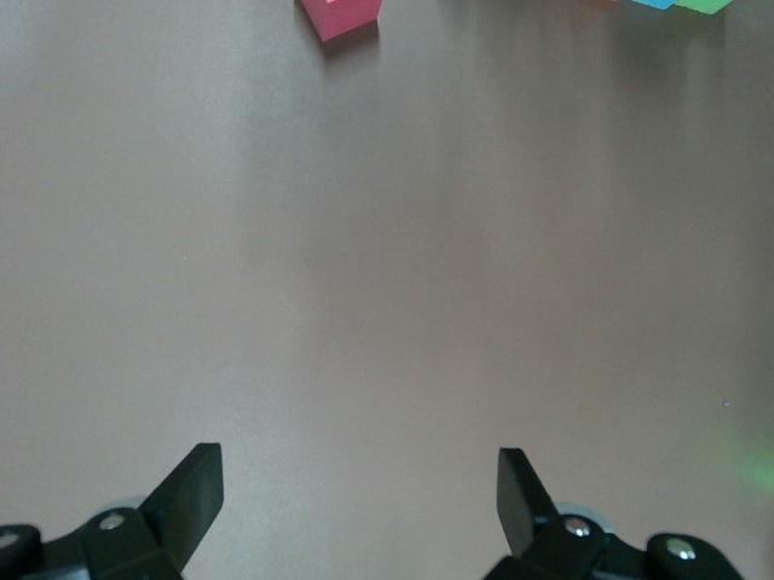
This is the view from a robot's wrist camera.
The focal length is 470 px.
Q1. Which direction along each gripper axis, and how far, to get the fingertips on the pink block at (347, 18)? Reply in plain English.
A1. I can touch the pink block at (347, 18) with my fingertips by moving 0.029 m to the left, 0.288 m up and 0.282 m forward.

